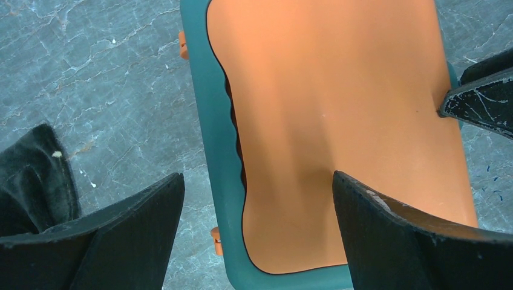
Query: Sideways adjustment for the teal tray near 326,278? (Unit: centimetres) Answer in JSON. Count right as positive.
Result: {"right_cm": 4.0}
